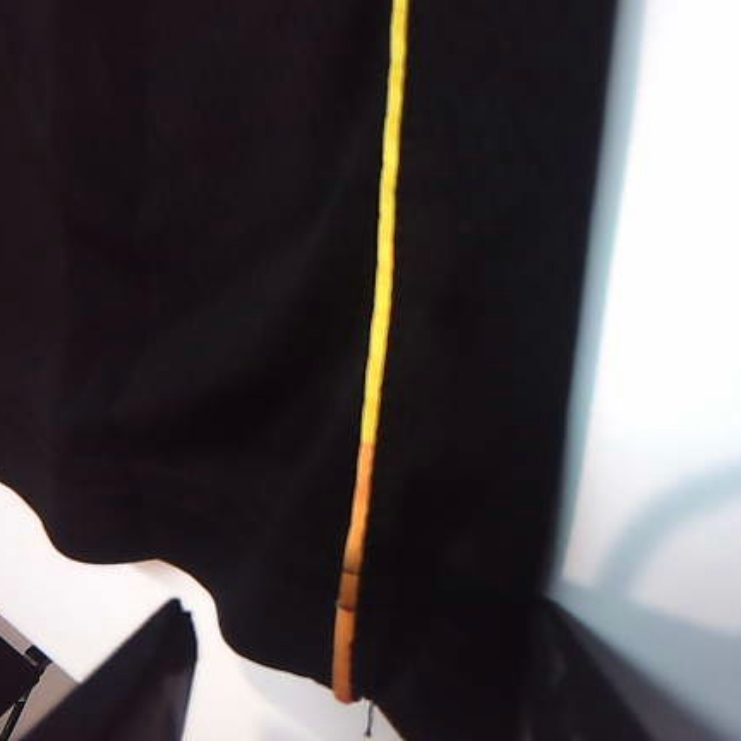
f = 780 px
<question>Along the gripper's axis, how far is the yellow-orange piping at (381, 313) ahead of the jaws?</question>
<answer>about 2.9 cm</answer>
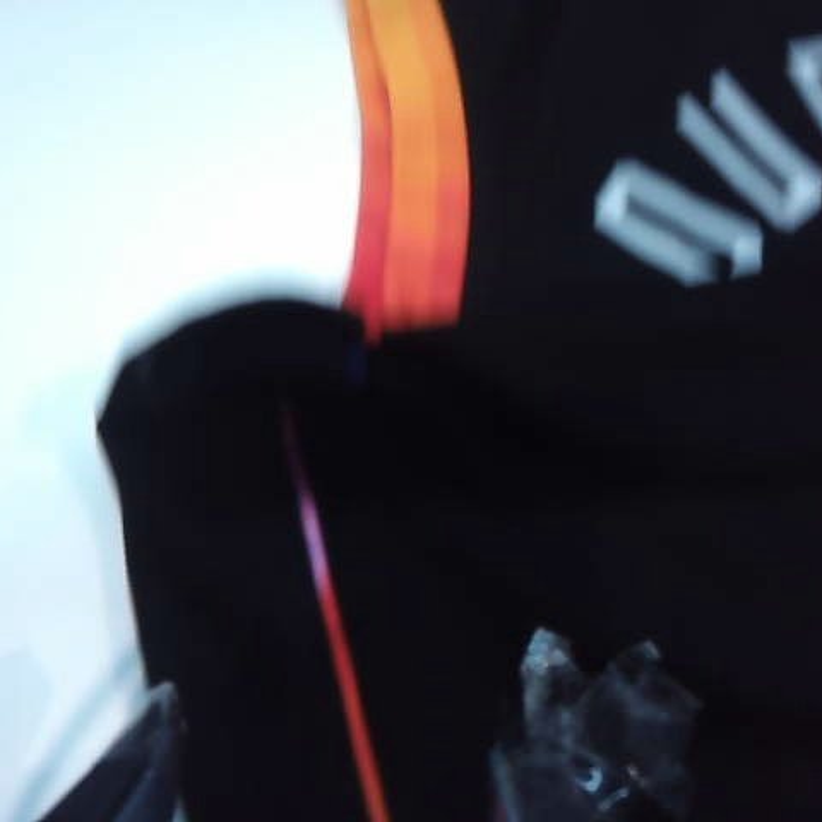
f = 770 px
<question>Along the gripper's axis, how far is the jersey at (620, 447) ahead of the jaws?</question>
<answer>about 8.2 cm</answer>
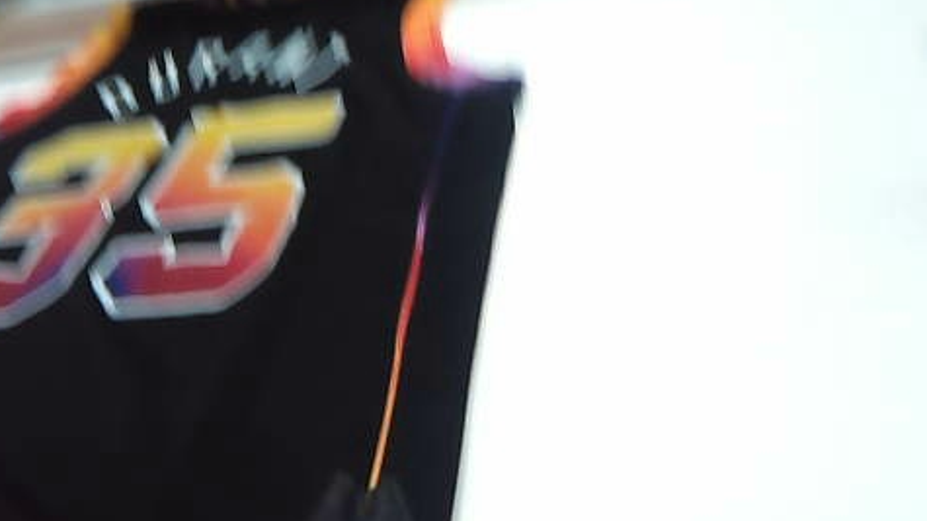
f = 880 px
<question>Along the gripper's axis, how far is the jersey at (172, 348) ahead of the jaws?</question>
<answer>about 22.3 cm</answer>
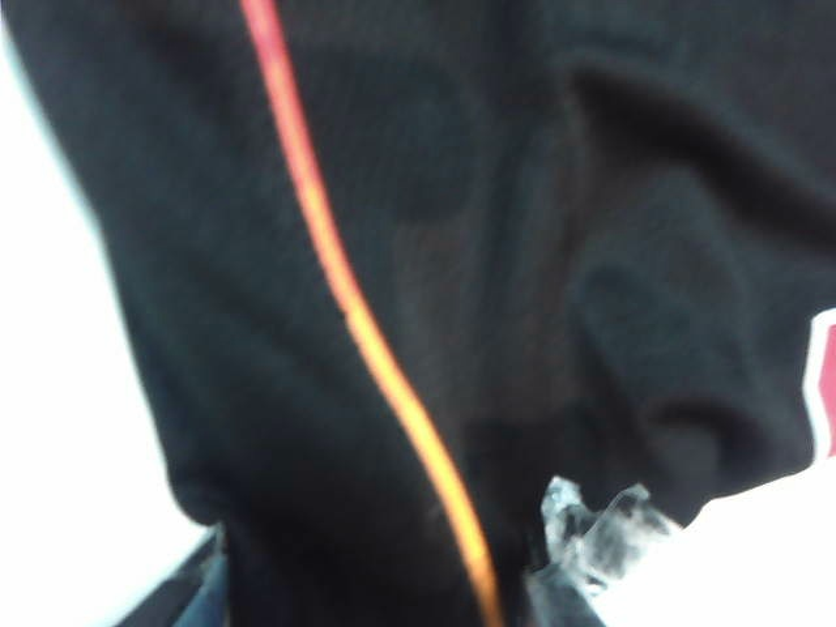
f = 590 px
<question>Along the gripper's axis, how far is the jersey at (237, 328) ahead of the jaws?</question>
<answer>about 2.1 cm</answer>
